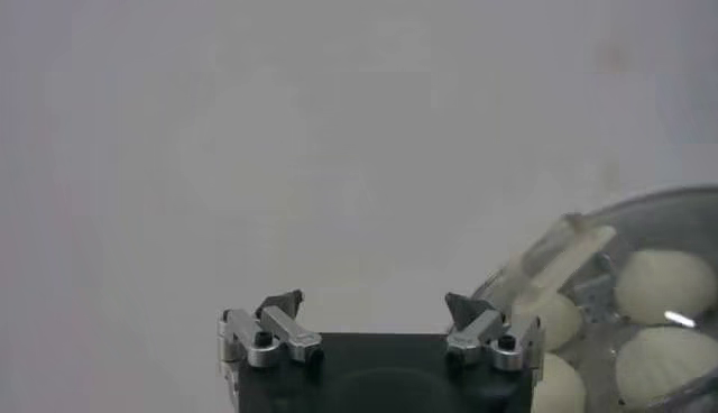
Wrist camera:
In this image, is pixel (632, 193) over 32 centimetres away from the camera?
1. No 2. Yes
2. Yes
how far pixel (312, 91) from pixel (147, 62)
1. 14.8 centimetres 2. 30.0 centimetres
2. 30.0 centimetres
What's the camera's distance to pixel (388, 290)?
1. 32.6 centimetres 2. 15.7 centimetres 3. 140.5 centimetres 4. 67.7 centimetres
4. 67.7 centimetres
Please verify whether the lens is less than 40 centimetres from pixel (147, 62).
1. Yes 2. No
2. No
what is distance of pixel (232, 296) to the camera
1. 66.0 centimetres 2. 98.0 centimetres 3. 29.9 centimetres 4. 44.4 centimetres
1. 66.0 centimetres
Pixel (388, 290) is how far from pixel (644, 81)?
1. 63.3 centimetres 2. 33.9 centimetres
1. 63.3 centimetres
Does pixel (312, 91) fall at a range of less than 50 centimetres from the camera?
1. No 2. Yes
1. No
